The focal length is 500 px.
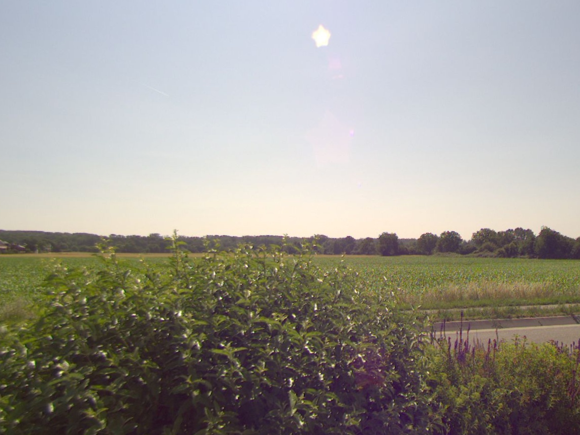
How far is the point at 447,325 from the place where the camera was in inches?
371

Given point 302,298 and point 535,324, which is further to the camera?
point 535,324

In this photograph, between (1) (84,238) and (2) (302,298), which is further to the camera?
(2) (302,298)

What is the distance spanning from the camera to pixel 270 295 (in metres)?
2.41

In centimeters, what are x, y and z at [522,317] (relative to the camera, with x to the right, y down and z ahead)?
(492, 204, 988)

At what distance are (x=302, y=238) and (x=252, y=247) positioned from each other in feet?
1.08

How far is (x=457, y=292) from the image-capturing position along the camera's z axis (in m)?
14.8

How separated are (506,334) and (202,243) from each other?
23.8 feet

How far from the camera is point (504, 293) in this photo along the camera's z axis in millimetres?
15291

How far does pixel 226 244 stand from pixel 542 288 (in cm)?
1592

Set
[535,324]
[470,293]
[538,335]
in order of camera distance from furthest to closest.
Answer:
1. [470,293]
2. [535,324]
3. [538,335]

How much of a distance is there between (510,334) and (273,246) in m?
7.19

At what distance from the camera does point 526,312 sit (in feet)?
33.3

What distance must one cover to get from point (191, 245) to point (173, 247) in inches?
17.7

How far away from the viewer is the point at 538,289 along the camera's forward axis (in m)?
15.9

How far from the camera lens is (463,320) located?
9616 mm

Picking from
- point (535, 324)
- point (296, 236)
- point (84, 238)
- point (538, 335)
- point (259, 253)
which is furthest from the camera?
point (535, 324)

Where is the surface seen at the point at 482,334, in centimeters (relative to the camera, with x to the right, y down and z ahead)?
(344, 201, 841)

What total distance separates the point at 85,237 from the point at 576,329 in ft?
29.6

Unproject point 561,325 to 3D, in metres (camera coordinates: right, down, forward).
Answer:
(5.43, 2.08, 9.22)

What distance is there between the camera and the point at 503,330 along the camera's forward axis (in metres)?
8.63

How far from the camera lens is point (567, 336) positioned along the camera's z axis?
793cm

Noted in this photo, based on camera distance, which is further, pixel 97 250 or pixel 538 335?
pixel 538 335
